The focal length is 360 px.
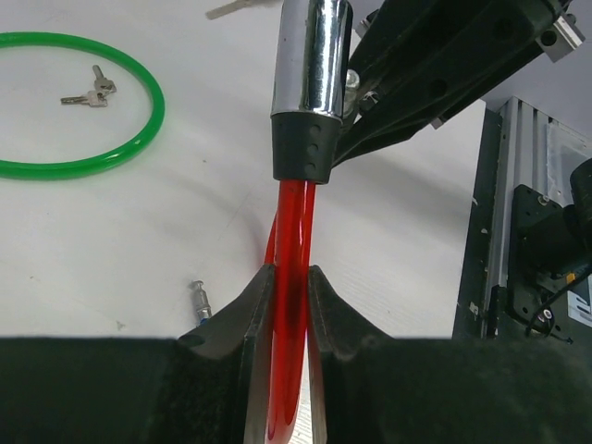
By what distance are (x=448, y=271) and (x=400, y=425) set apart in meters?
0.39

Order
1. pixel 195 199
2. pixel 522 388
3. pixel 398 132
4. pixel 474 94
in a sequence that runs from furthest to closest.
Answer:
pixel 195 199 > pixel 398 132 > pixel 474 94 > pixel 522 388

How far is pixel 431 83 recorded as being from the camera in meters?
0.16

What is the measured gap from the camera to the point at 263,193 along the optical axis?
361mm

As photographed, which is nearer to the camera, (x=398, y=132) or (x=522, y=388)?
(x=522, y=388)

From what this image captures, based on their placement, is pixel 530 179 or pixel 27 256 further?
pixel 530 179

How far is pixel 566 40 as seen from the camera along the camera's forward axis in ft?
0.46

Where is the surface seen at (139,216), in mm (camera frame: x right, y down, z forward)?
(-139, -9, 312)

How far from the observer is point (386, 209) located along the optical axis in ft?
1.31

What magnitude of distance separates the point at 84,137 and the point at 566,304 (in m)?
0.53

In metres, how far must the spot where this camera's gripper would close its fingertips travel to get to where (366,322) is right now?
0.06

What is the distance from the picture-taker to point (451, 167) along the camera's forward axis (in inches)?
18.48

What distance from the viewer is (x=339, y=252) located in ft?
1.16

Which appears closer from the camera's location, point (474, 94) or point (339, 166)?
point (474, 94)

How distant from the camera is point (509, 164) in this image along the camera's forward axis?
0.51m

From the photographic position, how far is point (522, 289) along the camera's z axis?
38.7cm

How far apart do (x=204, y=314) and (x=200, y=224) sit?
86 mm

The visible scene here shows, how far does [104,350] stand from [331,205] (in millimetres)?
351

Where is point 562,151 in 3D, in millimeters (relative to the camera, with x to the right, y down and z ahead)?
(426, -122, 572)

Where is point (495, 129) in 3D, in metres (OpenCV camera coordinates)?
(0.315, -0.155, 0.571)

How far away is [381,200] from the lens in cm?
40.4

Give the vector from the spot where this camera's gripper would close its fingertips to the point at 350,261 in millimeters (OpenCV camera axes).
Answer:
(54, 15, 203)

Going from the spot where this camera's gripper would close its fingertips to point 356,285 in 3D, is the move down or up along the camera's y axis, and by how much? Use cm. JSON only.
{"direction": "down", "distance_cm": 3.7}

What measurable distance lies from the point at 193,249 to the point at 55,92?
21.5 centimetres

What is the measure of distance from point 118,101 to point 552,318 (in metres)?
0.51

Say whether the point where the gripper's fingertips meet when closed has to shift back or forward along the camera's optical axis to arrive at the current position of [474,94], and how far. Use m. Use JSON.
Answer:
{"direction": "forward", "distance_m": 0.042}

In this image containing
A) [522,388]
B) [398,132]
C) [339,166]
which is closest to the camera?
[522,388]
